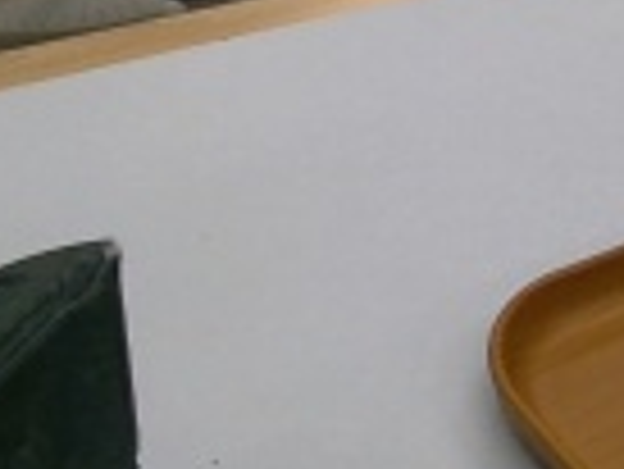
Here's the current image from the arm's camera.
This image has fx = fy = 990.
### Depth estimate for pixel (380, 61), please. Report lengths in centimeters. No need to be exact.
38 cm.

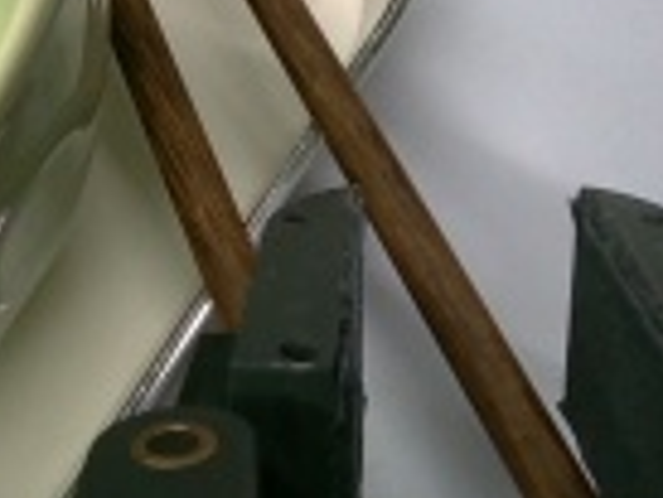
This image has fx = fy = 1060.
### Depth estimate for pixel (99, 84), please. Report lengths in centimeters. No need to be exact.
11 cm.

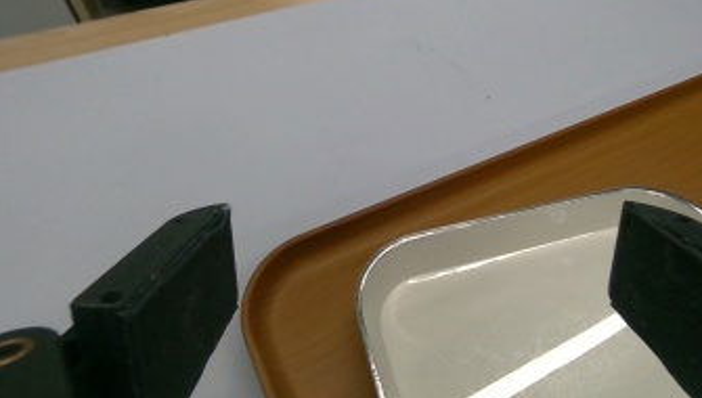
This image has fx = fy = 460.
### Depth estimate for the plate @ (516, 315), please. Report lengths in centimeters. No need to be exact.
17 cm.

